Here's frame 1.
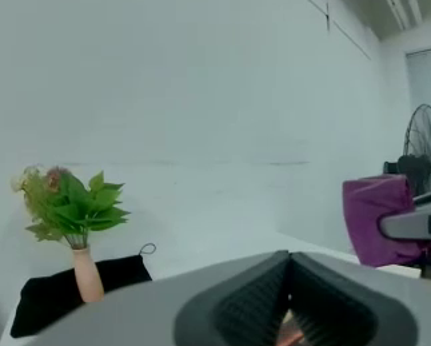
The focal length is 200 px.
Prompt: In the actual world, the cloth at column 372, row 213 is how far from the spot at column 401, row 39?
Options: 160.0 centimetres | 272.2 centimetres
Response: 272.2 centimetres

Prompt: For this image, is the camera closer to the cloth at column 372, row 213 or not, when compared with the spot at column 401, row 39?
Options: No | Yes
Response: Yes

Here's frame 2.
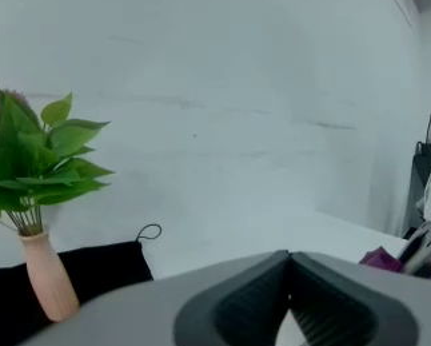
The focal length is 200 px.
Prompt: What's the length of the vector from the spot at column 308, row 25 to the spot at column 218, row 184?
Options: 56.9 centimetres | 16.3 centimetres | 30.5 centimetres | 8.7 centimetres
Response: 56.9 centimetres

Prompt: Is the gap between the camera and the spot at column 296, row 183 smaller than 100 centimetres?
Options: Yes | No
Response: Yes

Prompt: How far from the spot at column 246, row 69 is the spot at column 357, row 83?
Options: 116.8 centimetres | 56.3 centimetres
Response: 56.3 centimetres

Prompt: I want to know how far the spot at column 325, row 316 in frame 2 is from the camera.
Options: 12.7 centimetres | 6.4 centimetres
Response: 6.4 centimetres

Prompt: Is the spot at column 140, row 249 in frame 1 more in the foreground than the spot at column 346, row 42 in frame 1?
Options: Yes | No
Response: Yes

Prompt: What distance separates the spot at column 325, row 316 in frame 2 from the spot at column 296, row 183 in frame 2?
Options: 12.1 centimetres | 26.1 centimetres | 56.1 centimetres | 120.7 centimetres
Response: 56.1 centimetres

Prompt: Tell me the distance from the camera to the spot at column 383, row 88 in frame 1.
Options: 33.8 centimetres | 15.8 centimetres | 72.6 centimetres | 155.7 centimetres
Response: 155.7 centimetres

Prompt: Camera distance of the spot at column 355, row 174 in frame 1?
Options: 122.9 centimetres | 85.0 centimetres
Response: 122.9 centimetres

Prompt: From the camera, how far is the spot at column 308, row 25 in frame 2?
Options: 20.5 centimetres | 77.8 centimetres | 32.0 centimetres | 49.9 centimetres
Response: 49.9 centimetres

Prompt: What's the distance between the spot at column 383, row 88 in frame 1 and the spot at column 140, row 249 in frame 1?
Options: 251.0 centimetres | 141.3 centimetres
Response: 251.0 centimetres

